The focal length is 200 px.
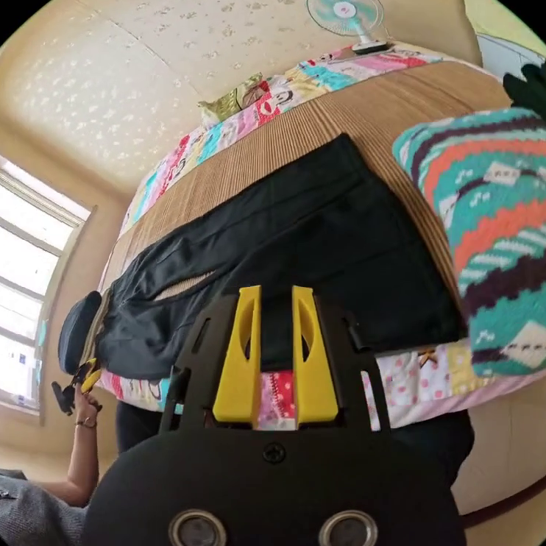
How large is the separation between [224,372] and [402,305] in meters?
0.205

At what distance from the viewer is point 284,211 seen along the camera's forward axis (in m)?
0.358

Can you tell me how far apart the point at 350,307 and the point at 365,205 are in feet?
0.497

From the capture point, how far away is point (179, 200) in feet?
2.289

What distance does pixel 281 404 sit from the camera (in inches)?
8.77

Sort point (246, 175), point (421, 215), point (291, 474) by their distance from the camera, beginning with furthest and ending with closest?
point (246, 175), point (421, 215), point (291, 474)

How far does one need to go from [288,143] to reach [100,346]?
0.876 metres

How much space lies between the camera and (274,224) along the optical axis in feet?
1.169

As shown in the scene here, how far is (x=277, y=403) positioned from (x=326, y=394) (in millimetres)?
204

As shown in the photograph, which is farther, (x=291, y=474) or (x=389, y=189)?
(x=389, y=189)

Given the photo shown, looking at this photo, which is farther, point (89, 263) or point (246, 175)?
point (89, 263)

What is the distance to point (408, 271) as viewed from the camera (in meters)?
0.209

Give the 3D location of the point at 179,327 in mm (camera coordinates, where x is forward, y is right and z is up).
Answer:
(369, -185, -105)

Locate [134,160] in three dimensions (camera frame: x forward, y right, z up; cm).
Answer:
(131.2, -110.7, 93.1)

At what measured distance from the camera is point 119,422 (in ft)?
1.253

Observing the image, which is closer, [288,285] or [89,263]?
[288,285]

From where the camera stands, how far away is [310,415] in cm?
5.5

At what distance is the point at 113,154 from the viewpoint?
47.80 inches

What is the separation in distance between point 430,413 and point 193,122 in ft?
5.544

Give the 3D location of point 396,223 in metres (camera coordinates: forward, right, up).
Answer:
(0.239, 0.161, 0.068)

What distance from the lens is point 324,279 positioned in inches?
10.14

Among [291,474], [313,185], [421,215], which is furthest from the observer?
[313,185]

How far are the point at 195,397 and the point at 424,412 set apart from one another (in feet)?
0.734
